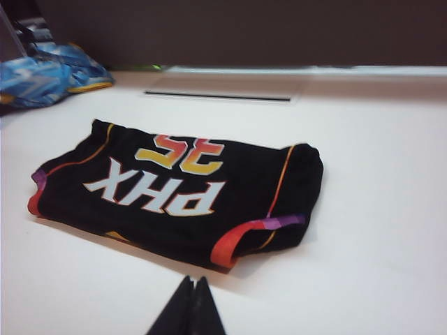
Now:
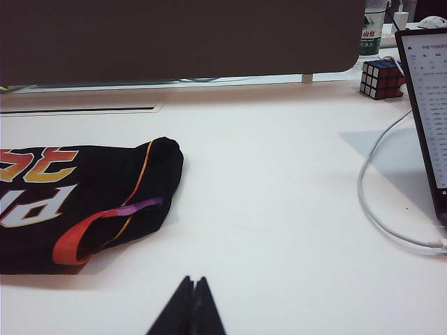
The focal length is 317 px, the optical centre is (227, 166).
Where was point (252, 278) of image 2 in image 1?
[395, 325]
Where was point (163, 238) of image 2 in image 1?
[301, 256]
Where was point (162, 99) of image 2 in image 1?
[299, 89]
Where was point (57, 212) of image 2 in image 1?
[210, 209]
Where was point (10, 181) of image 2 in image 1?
[170, 168]
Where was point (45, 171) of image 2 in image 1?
[197, 162]
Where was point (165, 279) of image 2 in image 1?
[305, 301]
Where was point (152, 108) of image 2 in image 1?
[289, 99]
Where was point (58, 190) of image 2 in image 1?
[209, 185]
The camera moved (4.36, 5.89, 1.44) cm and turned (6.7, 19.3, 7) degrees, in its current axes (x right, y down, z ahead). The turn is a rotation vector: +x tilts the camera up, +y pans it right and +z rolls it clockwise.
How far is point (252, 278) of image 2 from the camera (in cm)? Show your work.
Same point in image 1: (395, 325)
Lens distortion: small
Without the rotation = (395, 325) rotated by (-6.7, -19.3, -7) degrees = (299, 337)
Shift in y = 337 - 278 = 59 px
Pixels from centre = 337 - 166 = 171 px
Depth = (focal length × move down - pixels from centre × move ahead) / shift = (317 × 5.89 - 171 × 1.44) / 59 = (1867.13 - 246.24) / 59 = 1620.89 / 59 = 27.5 cm
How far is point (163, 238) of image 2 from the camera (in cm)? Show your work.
Same point in image 1: (301, 256)
Lens distortion: small
Without the rotation = (301, 256) rotated by (-6.7, -19.3, -7) degrees = (207, 291)
Shift in y = 291 - 238 = 53 px
Pixels from centre = 291 - 166 = 125 px
Depth = (focal length × move down - pixels from centre × move ahead) / shift = (317 × 5.89 - 125 × 1.44) / 53 = (1867.13 - 180) / 53 = 1687.13 / 53 = 31.8 cm
